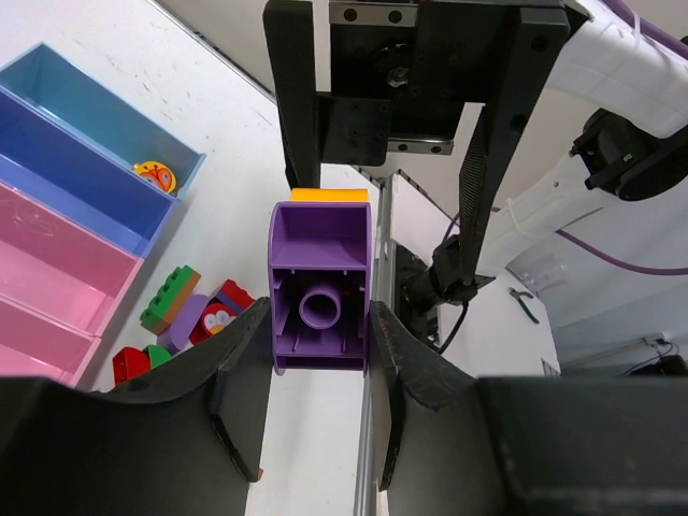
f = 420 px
> The purple lego seen at (x=318, y=249) length? Use centimetres. Answer in JSON.
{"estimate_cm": 5.7}
> How wide does the hand have to open to take the purple lego seen at (x=318, y=249)? Use centimetres. Answer in JSON.
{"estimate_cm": 3.2}
> depth of the purple lego seen at (x=318, y=249)
Use centimetres. Answer in JSON.
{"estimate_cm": 13.9}
> Distance from the end light blue bin seen at (x=41, y=77) to the purple lego seen at (x=318, y=249)? Use centimetres. Answer in JSON.
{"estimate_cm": 41.0}
> I'd like the distance from the camera to the end light blue bin seen at (x=41, y=77). Use centimetres. Answer in JSON.
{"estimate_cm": 39.4}
